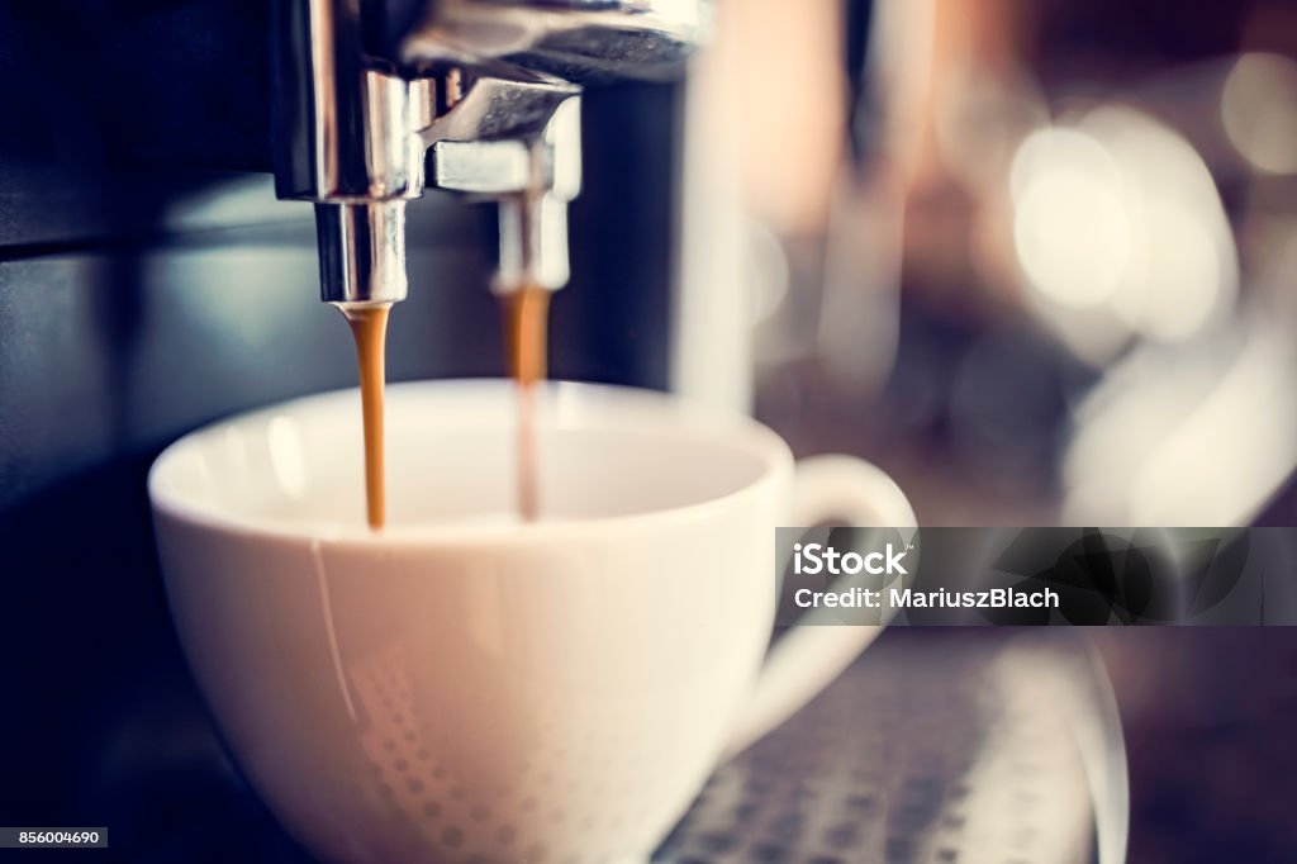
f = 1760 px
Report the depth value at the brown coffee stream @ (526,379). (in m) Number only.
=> 0.236
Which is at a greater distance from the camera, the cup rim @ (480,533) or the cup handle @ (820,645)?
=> cup handle
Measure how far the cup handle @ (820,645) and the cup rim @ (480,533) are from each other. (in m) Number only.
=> 0.073
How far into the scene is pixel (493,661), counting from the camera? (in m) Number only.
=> 0.184
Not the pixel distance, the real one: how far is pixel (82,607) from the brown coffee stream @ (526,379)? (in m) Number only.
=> 0.065
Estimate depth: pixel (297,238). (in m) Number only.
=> 0.233
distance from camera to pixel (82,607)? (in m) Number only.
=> 0.203
